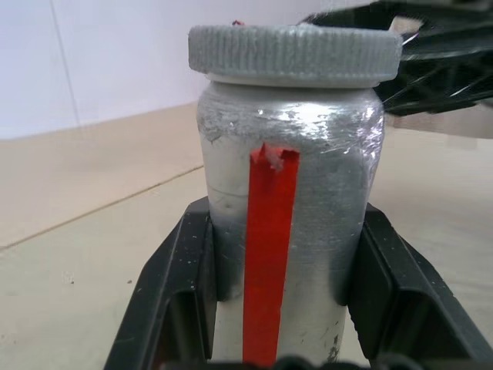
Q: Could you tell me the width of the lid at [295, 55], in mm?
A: 11
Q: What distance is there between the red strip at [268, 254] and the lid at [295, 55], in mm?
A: 39
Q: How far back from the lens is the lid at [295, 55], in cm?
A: 5.5
